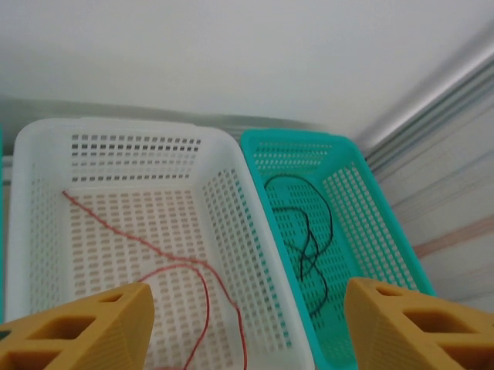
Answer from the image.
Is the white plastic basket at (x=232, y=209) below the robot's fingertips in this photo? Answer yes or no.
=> no
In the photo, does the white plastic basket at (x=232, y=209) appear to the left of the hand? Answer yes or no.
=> yes
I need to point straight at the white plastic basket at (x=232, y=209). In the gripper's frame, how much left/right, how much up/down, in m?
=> left 0.019 m / down 0.148 m
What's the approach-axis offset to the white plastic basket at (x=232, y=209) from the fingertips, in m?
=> roughly 0.296 m
